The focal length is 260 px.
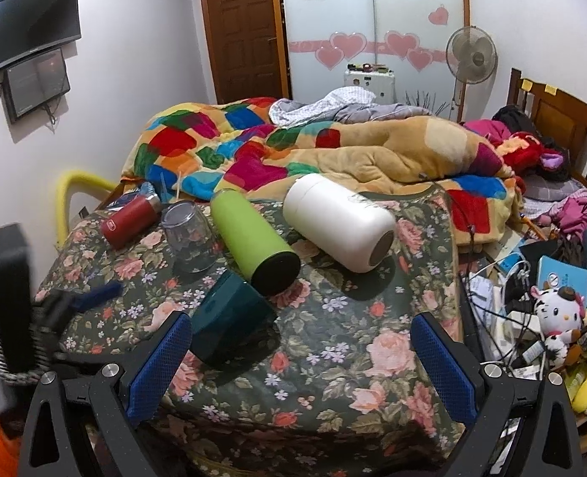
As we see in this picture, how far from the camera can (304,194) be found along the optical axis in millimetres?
319

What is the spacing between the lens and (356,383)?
0.224 metres

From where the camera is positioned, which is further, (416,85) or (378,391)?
(416,85)

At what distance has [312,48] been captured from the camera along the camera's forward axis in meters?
1.662

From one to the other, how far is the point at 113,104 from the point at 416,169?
1814 millimetres

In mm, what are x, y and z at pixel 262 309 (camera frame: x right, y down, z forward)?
(-29, 66, 237)

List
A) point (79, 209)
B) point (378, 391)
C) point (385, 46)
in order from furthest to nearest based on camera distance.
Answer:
point (385, 46) > point (79, 209) > point (378, 391)

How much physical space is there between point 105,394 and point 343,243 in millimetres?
257

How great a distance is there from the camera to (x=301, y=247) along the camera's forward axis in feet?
1.190

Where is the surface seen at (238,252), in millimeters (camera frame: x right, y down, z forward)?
(-66, 17, 307)

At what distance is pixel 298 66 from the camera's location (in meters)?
1.785

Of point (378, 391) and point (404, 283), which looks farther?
point (404, 283)

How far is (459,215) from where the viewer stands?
0.499 m

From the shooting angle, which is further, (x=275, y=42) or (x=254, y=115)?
(x=275, y=42)

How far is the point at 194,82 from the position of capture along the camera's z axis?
2234mm

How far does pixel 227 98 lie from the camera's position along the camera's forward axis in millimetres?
2596

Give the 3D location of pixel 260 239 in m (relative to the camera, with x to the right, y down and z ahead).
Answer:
(-0.038, 0.001, 0.294)

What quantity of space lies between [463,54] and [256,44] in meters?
1.987

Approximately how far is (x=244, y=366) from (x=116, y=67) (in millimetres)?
1980

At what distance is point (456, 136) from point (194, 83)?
8.593 feet

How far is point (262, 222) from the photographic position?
0.320 m

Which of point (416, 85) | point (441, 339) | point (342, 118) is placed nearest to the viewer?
point (441, 339)

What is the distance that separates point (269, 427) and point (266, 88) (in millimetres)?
2898
